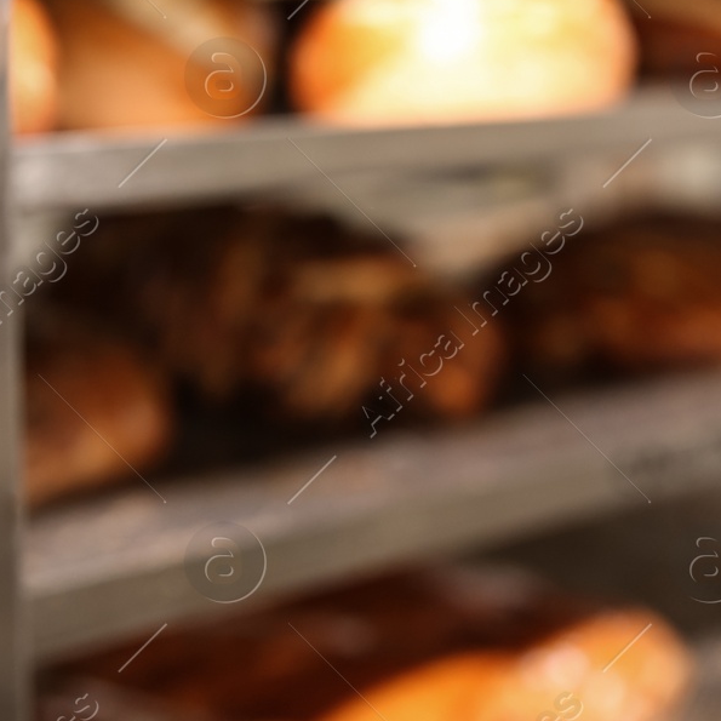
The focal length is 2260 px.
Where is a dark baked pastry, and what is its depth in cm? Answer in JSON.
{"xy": [296, 316], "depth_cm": 91.6}
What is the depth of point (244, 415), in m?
0.91
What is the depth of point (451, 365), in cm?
88.8
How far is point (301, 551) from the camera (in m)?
0.73
